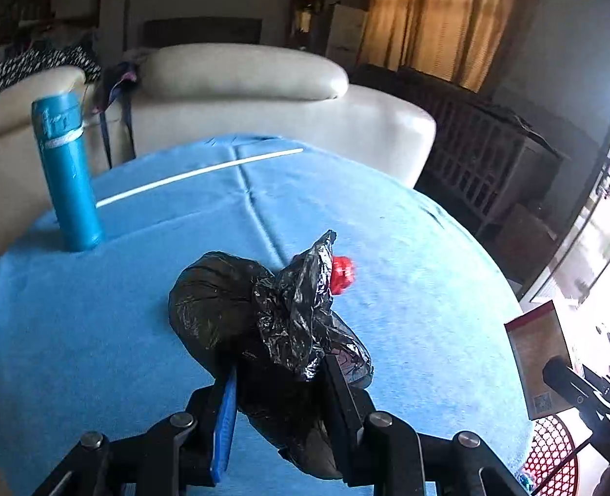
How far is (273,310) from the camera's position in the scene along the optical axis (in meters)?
0.101

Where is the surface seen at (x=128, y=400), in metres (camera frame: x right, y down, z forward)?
(-0.158, 0.135, 0.209)

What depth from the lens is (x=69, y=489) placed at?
34 millimetres

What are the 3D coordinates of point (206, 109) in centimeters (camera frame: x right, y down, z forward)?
(-22.9, -34.7, 65.4)

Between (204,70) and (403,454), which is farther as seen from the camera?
(204,70)

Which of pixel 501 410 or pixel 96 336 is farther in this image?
pixel 501 410

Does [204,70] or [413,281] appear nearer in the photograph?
[413,281]

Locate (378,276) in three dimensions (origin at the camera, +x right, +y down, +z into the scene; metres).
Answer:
(0.104, 0.039, 0.412)

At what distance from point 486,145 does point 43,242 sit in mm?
2225

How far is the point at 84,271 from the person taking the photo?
0.311 meters

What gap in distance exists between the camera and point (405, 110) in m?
0.821

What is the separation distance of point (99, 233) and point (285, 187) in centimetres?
34.1

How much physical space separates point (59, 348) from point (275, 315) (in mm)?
286

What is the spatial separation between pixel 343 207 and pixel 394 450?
0.508m

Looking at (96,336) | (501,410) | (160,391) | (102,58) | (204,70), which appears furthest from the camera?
(102,58)

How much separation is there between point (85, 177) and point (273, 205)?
0.996ft

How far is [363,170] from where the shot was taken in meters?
0.715

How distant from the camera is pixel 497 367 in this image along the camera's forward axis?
12.74 inches

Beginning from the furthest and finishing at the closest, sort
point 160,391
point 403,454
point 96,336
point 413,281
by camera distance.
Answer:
point 413,281 > point 96,336 > point 160,391 > point 403,454

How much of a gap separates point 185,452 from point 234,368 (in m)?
0.037

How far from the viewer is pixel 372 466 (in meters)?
0.058

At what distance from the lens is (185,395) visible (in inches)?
9.06

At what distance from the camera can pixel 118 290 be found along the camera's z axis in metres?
0.303
